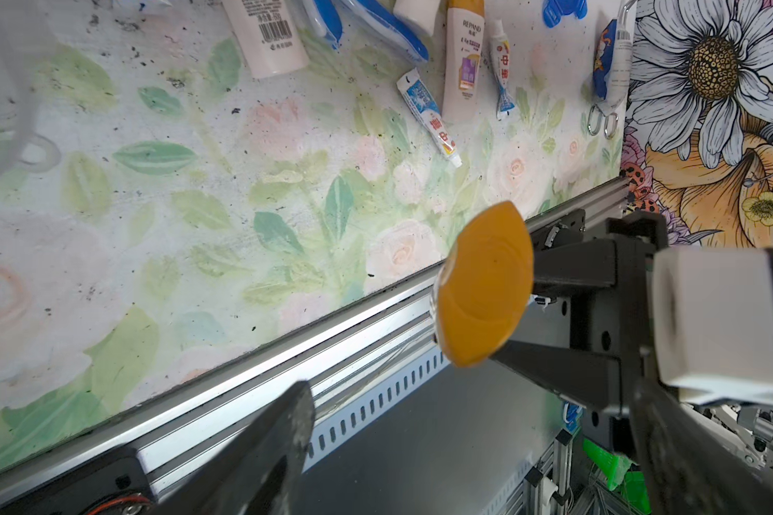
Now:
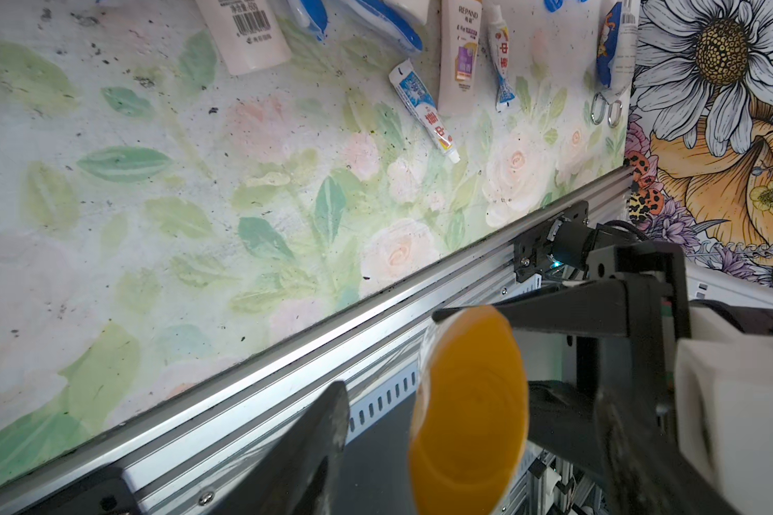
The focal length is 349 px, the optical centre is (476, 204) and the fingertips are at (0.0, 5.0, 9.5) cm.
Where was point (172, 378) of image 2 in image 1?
[187, 363]
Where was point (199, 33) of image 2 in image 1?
[226, 40]
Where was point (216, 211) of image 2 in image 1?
[234, 204]
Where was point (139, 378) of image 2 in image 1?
[157, 361]
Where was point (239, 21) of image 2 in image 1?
[264, 29]
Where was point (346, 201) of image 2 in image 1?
[354, 200]
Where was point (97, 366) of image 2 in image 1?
[119, 347]
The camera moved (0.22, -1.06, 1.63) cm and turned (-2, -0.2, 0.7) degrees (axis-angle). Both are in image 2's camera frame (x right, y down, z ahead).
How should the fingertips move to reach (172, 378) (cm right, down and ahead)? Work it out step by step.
In image 1: (187, 363)
Lens distortion: small
Without the rotation = (187, 363) rotated by (2, 0.2, -0.7) degrees = (195, 352)
Disparity in y = 352 - 378 = -26 px
Pixels from centre = 352 - 204 = 148 px
Depth = (focal length · move down - pixels from centre · move ahead) / disparity = (349 · (-1.06) - 148 · 1.63) / (-26) = (-369.94 - 241.24) / (-26) = -611.18 / (-26) = 23.5 cm
Right of the camera ≈ -20.5 cm
Down from the camera ≈ 11.0 cm
Offset = (right, down, depth) - fingertips = (-20.5, 11.0, 23.5) - (0.0, 5.0, 9.5) = (-20.5, 6.0, 14.0) cm
If I closed now, would that point be between the fingertips? no
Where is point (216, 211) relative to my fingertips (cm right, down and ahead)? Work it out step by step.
In image 1: (234, 204)
Lens distortion: small
Without the rotation = (234, 204) rotated by (2, 0.2, -0.7) degrees = (236, 195)
Disparity in x = 236 - 216 = 20 px
Pixels from centre = 236 - 476 = -240 px
Depth = (focal length · move right - pixels from centre · move ahead) / disparity = (349 · 0.22 - (-240) · 1.63) / 20 = (76.78 - (-391.2)) / 20 = 467.98 / 20 = 23.4 cm
Right of the camera = (x - centre x) · depth / focal length = (216 - 476) · 23.4 / 349 = -17.4 cm
Down from the camera = (y - centre y) · depth / focal length = (211 - 204) · 23.4 / 349 = 0.5 cm
Offset = (right, down, depth) - fingertips = (-17.4, 0.5, 23.4) - (0.0, 5.0, 9.5) = (-17.4, -4.5, 13.9) cm
If I closed now, would that point be between the fingertips? no
